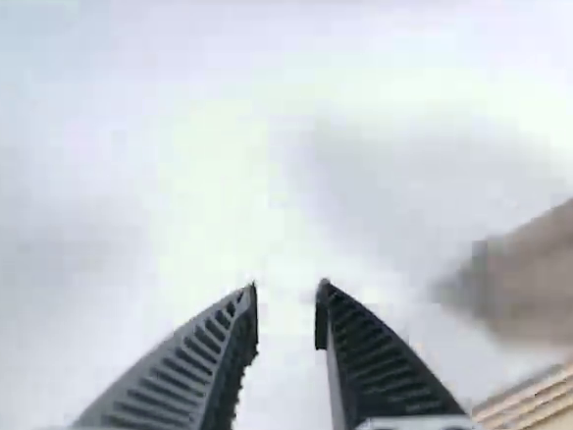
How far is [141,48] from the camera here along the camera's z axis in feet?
1.12

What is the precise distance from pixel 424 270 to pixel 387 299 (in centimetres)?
3.2

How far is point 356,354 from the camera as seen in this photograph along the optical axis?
0.10 m

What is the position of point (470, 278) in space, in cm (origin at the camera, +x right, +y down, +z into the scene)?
(11.7, 4.0, 28.5)

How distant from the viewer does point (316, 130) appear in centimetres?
31.9

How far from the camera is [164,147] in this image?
313 millimetres

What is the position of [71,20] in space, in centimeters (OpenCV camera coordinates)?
(-17.1, -15.4, 35.0)

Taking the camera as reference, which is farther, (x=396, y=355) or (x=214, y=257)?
(x=214, y=257)

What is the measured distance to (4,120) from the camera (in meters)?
0.32

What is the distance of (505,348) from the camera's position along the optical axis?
0.27m

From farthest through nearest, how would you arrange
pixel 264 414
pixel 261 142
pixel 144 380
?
pixel 261 142, pixel 264 414, pixel 144 380

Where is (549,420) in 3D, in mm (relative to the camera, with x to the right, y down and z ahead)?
(153, 120, 259)

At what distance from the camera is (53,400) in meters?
0.26

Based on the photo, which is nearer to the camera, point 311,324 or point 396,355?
point 396,355

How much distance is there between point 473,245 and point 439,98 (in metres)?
0.11

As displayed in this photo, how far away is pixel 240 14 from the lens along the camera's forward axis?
0.35 m

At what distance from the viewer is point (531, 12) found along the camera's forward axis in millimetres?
358

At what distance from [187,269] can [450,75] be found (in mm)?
240

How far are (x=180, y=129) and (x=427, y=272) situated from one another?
0.20 meters

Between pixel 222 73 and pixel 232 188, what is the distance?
0.10 meters

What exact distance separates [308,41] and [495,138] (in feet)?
0.52

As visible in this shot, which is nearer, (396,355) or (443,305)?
(396,355)

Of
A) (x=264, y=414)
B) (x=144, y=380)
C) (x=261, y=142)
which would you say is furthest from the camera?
(x=261, y=142)
